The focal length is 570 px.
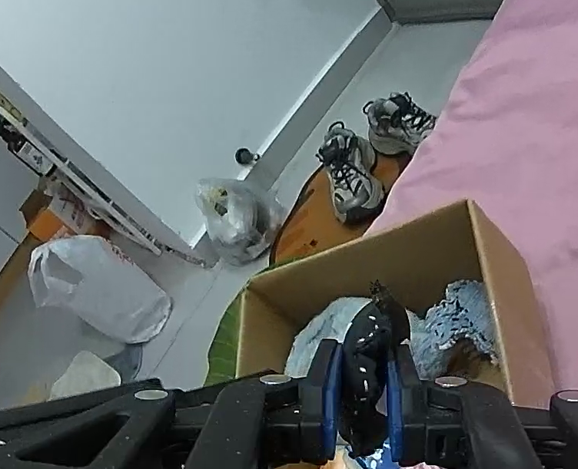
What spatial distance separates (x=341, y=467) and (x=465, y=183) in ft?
0.782

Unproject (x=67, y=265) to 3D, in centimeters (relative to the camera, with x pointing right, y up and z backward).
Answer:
(-49.8, -7.2, -122.0)

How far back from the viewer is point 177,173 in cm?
135.3

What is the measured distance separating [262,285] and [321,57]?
4.244ft

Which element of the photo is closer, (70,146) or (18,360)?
(70,146)

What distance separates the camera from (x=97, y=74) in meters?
1.187

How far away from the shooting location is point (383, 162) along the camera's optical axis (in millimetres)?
1266

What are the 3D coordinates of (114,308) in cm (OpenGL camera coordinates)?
(-41.7, -17.4, -131.5)

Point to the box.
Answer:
[510,279]

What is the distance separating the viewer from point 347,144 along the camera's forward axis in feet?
3.873

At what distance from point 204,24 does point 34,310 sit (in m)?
1.230

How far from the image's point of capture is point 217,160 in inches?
55.45

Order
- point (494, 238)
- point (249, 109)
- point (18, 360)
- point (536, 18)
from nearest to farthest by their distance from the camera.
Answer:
point (494, 238) < point (536, 18) < point (249, 109) < point (18, 360)

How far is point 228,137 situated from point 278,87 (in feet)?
0.637

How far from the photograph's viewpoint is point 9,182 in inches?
85.95

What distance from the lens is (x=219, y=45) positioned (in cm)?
134.5

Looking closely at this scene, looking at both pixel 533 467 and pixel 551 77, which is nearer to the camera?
pixel 533 467

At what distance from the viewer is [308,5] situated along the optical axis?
147.6 cm
